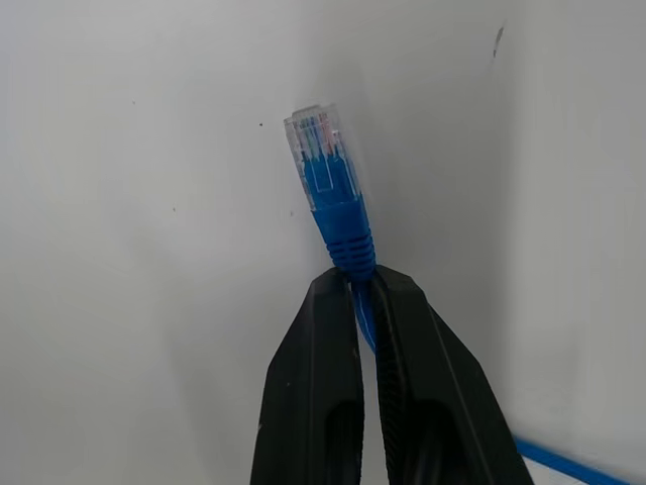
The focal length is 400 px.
Q: Give me the range from the camera to the spot at pixel (120, 97).
A: approximately 8.8 centimetres
Q: Looking at this photo, is the spot at pixel (311, 308) or the spot at pixel (168, 211) farther from where the picture was taken?
A: the spot at pixel (168, 211)
Q: Tell me the distance between the camera and the spot at pixel (541, 129).
A: approximately 8.8 centimetres
Q: I'm checking: the spot at pixel (517, 295) further than 5.8 centimetres from the camera? (Y/N)
A: Y
Q: Give an estimate of the distance between the spot at pixel (176, 229) and the spot at pixel (517, 295).
A: approximately 8.8 centimetres
Q: Tell me the distance between the camera and the spot at pixel (176, 229).
A: approximately 9.8 centimetres
Q: Need depth of the spot at pixel (146, 284) from the camera.
A: approximately 10.3 centimetres
Q: I want to know how far the spot at pixel (146, 284) is from the spot at pixel (311, 308).
A: approximately 5.2 centimetres
